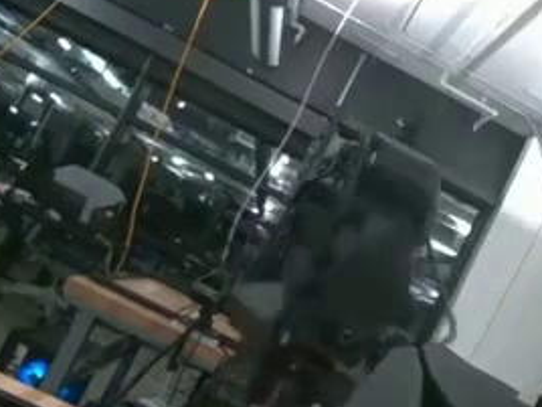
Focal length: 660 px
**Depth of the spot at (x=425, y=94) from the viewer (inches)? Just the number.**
207.1

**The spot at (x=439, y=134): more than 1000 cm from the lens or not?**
No

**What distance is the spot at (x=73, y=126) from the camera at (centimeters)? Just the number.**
498.8

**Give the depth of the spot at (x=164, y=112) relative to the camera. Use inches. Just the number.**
199.7

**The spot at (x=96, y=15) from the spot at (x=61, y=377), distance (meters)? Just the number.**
3.623

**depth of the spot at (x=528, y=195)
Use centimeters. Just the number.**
495.9

